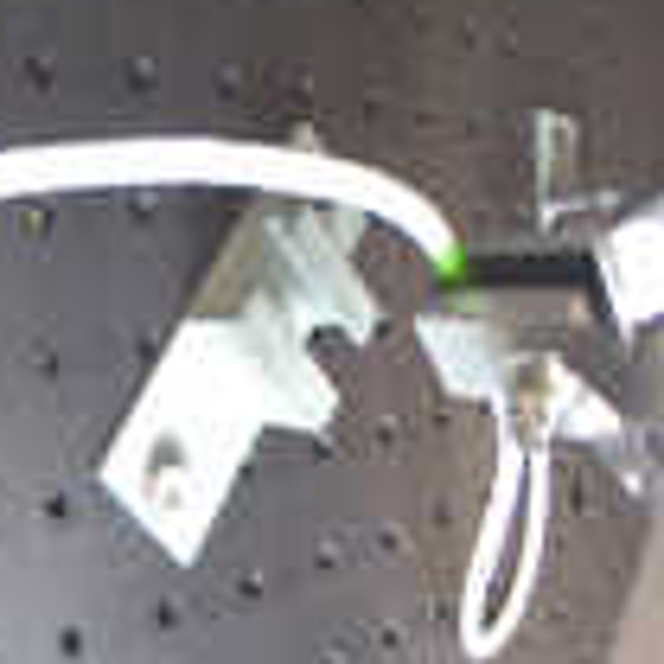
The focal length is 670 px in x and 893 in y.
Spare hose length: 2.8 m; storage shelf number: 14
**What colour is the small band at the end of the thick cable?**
The band is bright green.

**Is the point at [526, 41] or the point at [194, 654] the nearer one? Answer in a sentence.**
Between the point at [526, 41] and the point at [194, 654], the lens is nearest to the point at [194, 654].

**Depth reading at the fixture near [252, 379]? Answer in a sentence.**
The fixture near [252, 379] is at a depth of 16.0 centimeters.

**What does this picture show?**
A blurry close-up of a dark board full of holes, with metal brackets mounted on it, a thick white cable running across the top and a thin white loop hanging on the right.

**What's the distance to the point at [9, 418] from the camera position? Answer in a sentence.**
The point at [9, 418] appears at a camera distance of 13.7 centimeters.

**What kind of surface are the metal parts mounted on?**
They are mounted on a dark board with rows of small holes.

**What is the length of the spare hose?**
2.8 m

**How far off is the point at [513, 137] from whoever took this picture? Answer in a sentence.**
In camera coordinates, the point at [513, 137] has a depth of 25.4 centimeters.

